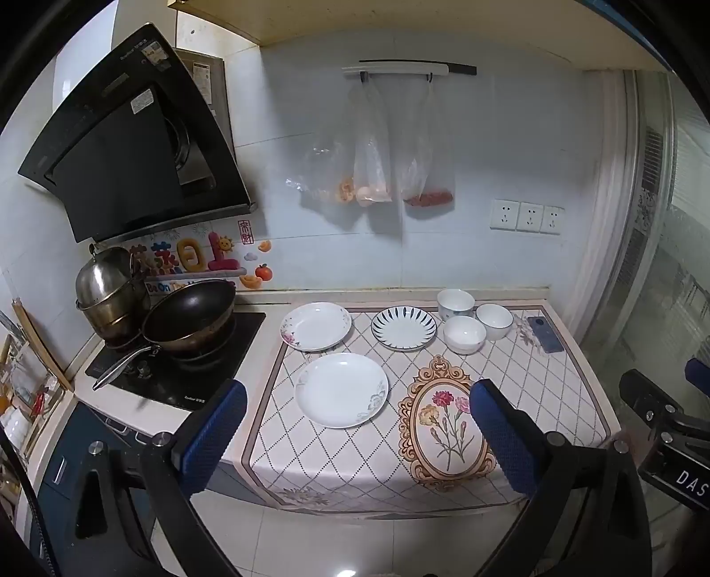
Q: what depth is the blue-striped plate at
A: Maybe 75.1 cm.
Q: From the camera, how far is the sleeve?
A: I can't find the sleeve in this picture.
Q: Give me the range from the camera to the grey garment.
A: I can't spot any grey garment.
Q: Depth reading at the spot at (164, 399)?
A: About 55.4 cm.
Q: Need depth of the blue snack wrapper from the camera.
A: I don't see the blue snack wrapper anywhere in the frame.
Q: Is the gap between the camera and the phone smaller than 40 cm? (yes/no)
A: No
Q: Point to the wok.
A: (189, 318)
